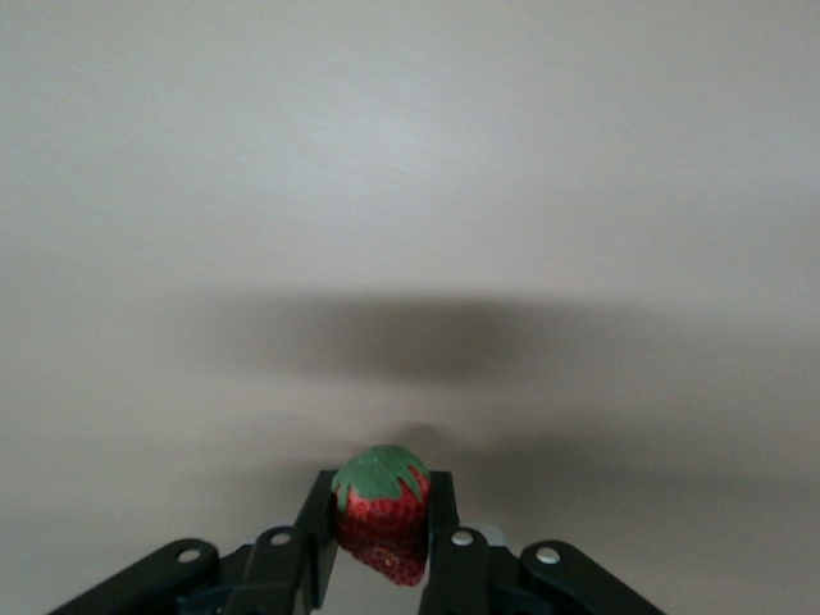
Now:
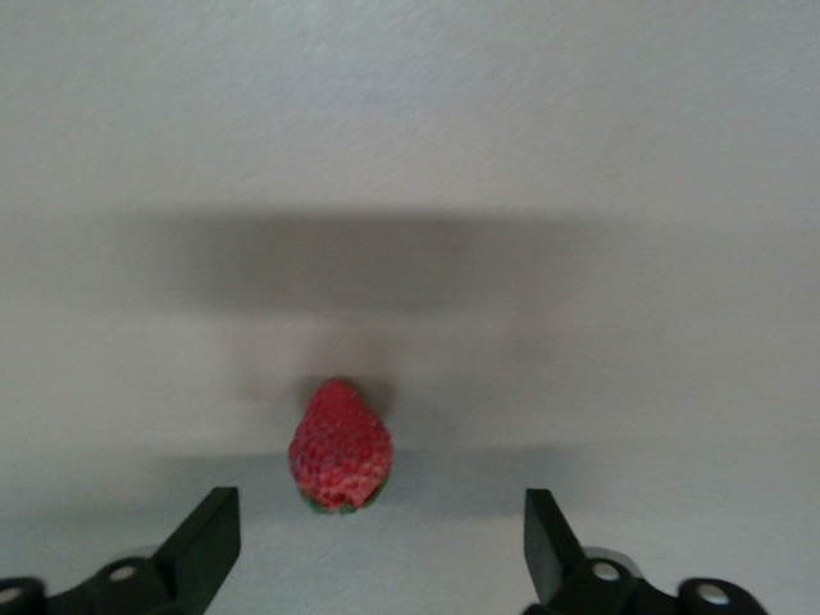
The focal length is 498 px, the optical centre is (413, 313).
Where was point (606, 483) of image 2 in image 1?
out of view
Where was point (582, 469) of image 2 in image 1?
out of view
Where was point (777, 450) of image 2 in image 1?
out of view
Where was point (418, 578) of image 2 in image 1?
out of view
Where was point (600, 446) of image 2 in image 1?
out of view
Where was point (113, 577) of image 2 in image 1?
on the gripper
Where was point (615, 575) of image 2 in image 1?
on the gripper
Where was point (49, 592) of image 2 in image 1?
on the gripper
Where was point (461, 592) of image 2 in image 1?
out of view
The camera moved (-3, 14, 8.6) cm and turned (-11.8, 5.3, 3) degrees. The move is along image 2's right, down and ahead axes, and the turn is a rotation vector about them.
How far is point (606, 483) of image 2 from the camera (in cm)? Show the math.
In image 1: out of view, so can't triangulate
Depth: about 18.0 cm
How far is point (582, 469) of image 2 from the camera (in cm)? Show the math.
In image 1: out of view, so can't triangulate
Depth: about 17.6 cm
